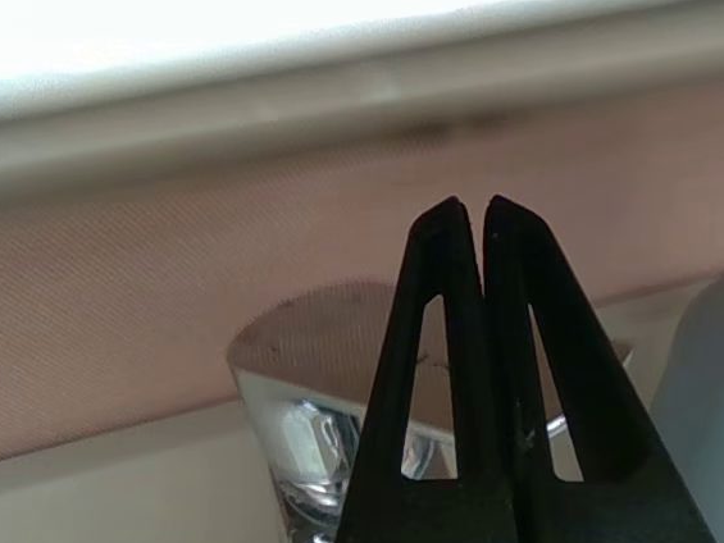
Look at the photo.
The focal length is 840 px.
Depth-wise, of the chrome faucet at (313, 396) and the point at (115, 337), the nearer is the chrome faucet at (313, 396).
